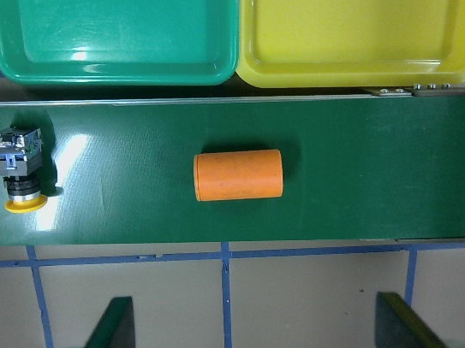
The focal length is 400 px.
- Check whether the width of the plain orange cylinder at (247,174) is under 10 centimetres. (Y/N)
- Y
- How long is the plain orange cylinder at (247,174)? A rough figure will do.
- 8 centimetres
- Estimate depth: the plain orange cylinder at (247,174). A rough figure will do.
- 37 centimetres
